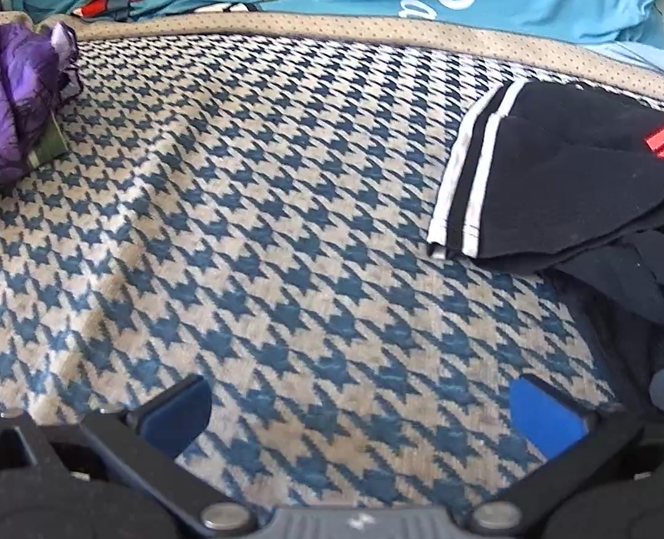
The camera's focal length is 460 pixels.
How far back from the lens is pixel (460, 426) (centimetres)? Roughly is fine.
roughly 16 cm
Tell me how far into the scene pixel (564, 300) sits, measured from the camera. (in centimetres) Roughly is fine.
roughly 21 cm
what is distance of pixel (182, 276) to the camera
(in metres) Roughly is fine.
roughly 0.21 m
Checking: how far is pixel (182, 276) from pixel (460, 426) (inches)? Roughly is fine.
roughly 6 in
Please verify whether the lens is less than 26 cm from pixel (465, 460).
yes
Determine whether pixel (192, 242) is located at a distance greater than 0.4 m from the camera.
no
